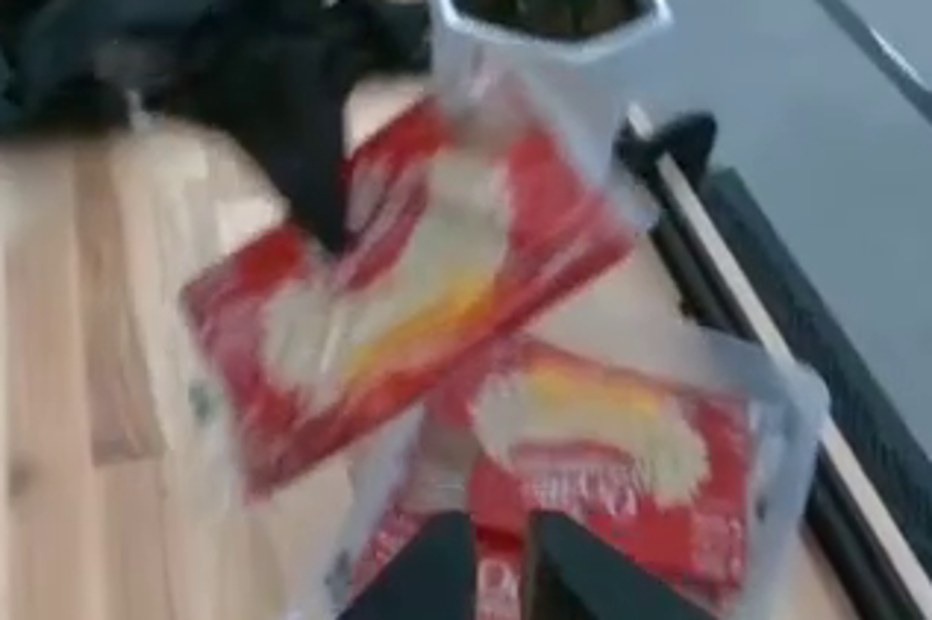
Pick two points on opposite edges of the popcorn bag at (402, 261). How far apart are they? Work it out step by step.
True size ≈ 15.3 cm
Endpoints: (215, 392), (560, 152)
Size in the image = √((560 − 215)² + (392 − 152)²) = 420 px
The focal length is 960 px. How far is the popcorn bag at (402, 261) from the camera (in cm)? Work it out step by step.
Depth = focal length × true size / size in the image = 960 × 15.3 / 420 = 35.0 cm
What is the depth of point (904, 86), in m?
2.379
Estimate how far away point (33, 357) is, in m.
0.547
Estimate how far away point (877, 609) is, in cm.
46.1
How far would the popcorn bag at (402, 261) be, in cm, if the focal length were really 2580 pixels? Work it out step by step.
Depth = focal length × true size / size in the image = 2580 × 15.3 / 420 = 94.0 cm
